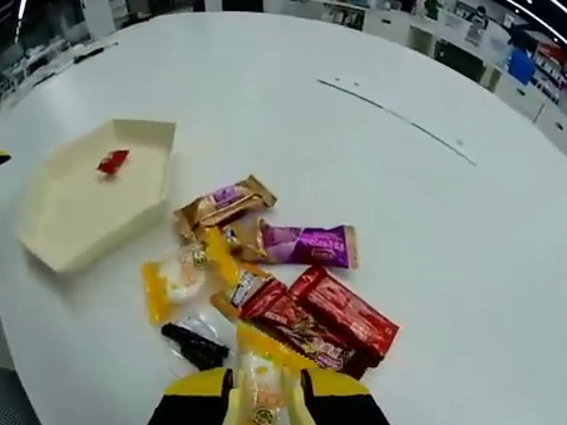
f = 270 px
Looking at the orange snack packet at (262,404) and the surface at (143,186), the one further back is the surface at (143,186).
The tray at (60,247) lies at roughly 19.8 centimetres from the camera.
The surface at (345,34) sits 73.6 centimetres from the camera.
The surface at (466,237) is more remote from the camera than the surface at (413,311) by 5.0 centimetres.
